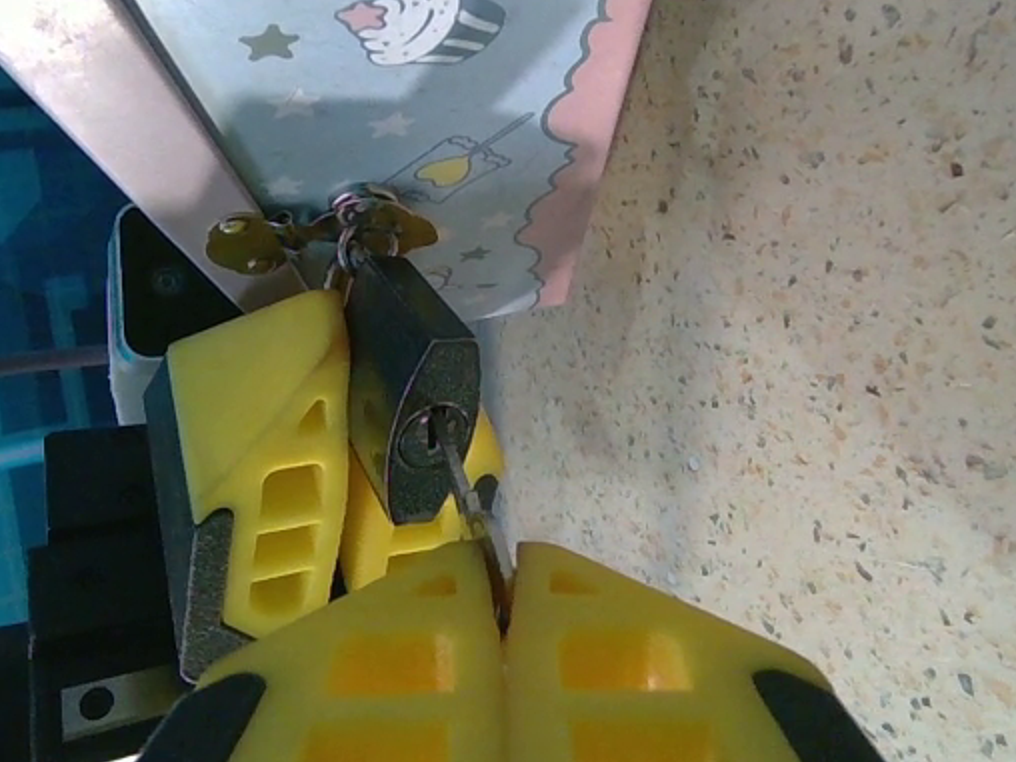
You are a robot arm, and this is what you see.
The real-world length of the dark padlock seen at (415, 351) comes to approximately 0.04m.
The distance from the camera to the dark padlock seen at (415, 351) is 0.11m.
